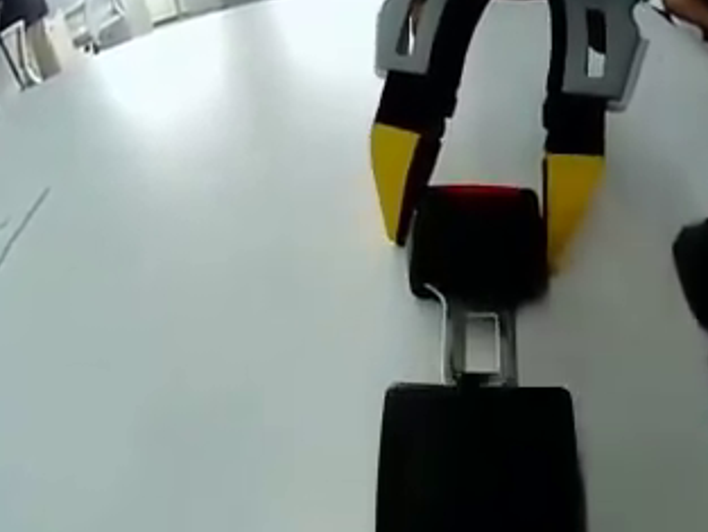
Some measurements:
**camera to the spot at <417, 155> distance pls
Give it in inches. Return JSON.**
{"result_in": 7}

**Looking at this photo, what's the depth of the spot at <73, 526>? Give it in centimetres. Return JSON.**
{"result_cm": 14}

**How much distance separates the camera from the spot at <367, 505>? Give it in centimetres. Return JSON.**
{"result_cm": 13}

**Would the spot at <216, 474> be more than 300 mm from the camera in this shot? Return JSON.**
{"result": false}

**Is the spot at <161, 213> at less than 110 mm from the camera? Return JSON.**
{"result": false}

